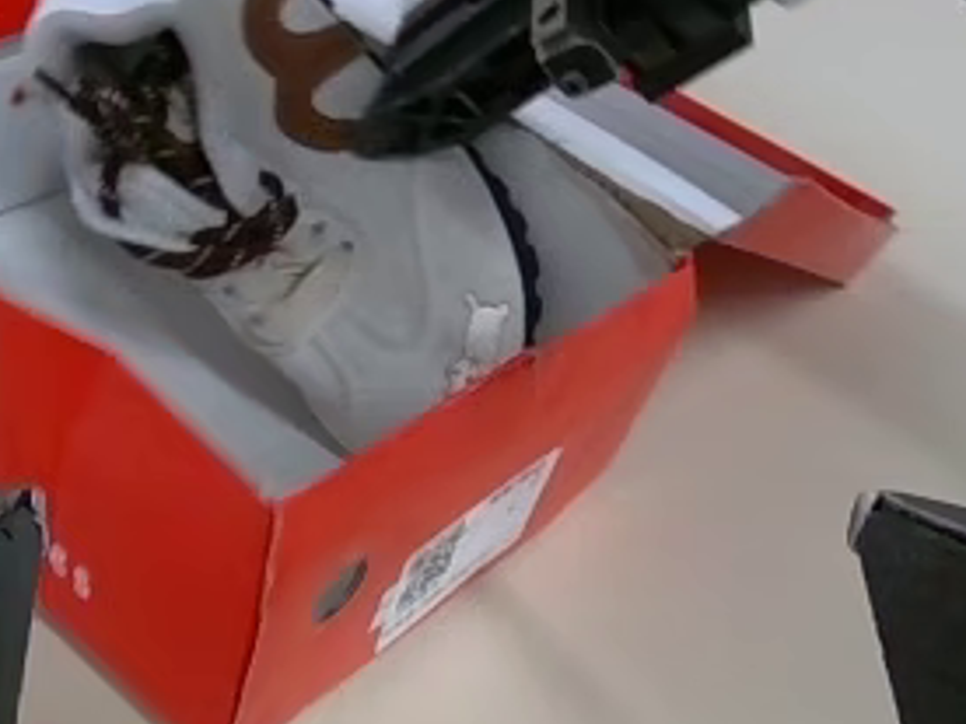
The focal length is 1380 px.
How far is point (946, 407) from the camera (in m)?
0.400
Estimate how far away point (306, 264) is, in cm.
33.4
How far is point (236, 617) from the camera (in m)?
0.255
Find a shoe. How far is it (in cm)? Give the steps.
Position in the image: (211, 82)
Endpoints: (171, 271), (379, 74)
Apparent size = √((379 - 171)² + (271 - 74)²) = 286 px
True size ≈ 7.1 cm
Distance = focal length × true size / apparent size = 1380 × 7.1 / 286 = 34.3 cm
